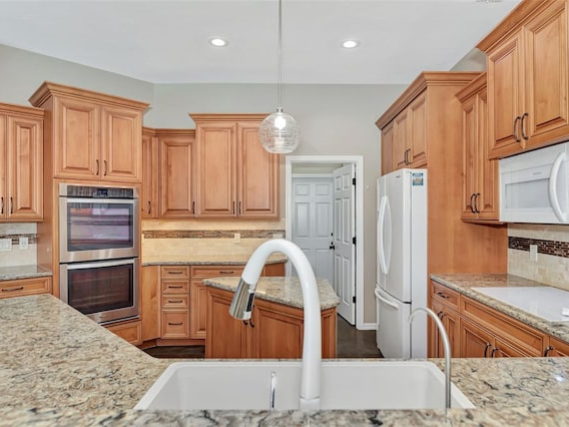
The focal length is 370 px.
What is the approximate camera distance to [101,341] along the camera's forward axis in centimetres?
129

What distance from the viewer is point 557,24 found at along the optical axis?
1771mm

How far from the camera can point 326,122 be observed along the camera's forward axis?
4.46 metres

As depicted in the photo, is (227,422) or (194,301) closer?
(227,422)

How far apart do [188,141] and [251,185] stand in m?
0.91

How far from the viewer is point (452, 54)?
11.8 ft

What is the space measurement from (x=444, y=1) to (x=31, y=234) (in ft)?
13.5

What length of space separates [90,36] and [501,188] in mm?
3621

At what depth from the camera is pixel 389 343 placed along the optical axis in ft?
10.5

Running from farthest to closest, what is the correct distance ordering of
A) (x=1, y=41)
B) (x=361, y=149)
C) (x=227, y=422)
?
1. (x=361, y=149)
2. (x=1, y=41)
3. (x=227, y=422)

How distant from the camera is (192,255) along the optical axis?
4.43 metres

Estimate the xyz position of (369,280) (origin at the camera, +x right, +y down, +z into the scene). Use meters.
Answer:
(1.03, 0.81, 4.42)

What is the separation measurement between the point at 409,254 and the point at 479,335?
32.3 inches

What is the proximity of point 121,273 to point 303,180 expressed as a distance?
11.6 ft

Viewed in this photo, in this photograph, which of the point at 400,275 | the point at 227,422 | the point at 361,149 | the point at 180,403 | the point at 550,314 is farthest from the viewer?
the point at 361,149

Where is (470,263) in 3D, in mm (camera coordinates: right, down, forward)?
(1476, 394, 2864)

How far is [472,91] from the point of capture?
264 centimetres

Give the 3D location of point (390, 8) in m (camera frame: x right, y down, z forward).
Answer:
(0.82, -1.59, 2.81)

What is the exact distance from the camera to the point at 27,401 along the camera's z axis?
837 mm

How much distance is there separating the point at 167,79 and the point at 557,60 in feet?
12.6

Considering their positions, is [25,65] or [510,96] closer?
[510,96]

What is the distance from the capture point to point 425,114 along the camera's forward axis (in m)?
2.92

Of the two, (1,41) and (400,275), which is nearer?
(400,275)
